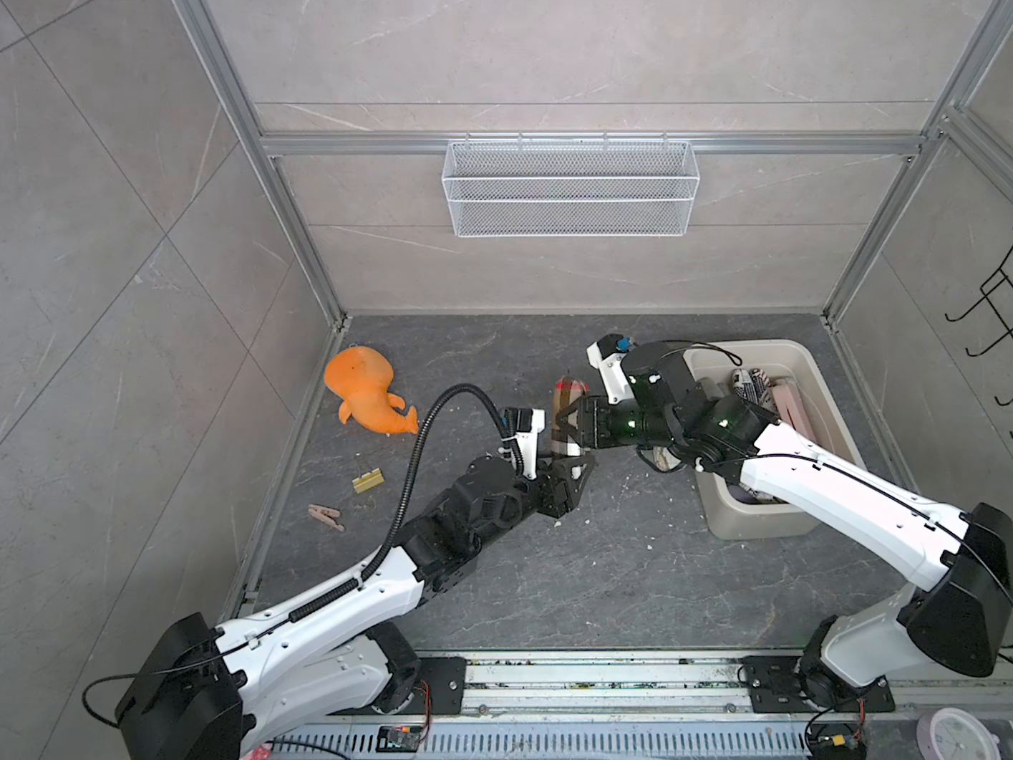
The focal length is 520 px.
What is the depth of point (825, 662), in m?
0.637
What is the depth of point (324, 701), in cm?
55.7
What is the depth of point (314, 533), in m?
0.896
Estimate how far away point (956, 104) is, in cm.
87.5
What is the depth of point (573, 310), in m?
1.240
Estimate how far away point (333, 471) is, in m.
0.973
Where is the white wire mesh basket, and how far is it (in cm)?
(479, 177), 93.8 cm
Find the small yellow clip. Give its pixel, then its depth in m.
(374, 478), 0.953 m
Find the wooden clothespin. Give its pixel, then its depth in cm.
(329, 516), 91.2 cm
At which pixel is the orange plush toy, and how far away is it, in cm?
(361, 376), 101.6 cm
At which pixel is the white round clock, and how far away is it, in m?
(943, 734), 0.701 m
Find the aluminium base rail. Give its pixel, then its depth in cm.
(525, 704), 74.6 cm
